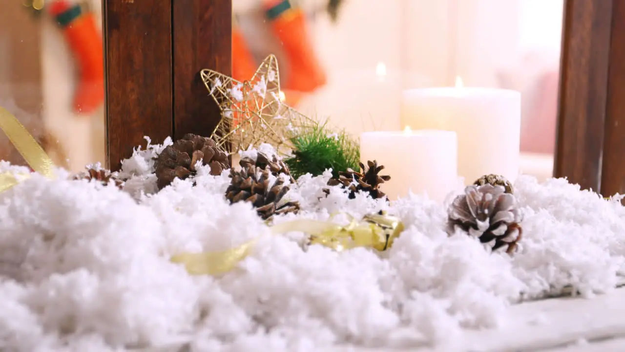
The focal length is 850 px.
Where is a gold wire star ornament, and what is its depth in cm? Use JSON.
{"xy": [253, 110], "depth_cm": 67.4}
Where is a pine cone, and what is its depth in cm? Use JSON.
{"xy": [188, 159], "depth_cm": 57.0}
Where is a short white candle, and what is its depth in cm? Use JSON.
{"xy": [471, 124], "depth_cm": 64.7}
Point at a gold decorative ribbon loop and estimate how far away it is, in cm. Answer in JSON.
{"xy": [319, 232], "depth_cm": 46.9}
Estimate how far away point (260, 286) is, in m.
0.43
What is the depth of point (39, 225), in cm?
44.8
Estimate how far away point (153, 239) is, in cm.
44.1
